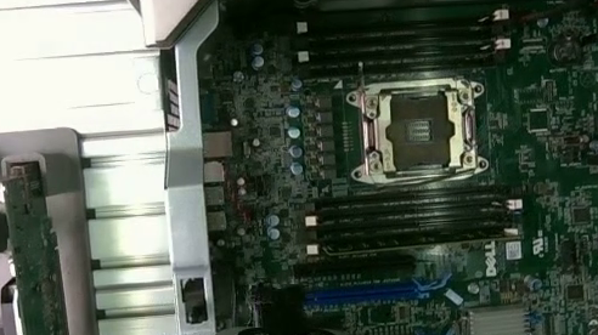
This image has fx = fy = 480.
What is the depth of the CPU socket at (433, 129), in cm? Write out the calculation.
True size ≈ 8.4 cm
Edges: (362, 134), (475, 127)
Size in the image = √((475 - 362)² + (134 - 127)²) = 113 px
Depth = focal length × true size / size in the image = 480 × 8.4 / 113 = 35.7 cm
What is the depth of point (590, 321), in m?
0.361
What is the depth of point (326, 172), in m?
0.347
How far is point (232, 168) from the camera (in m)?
0.349
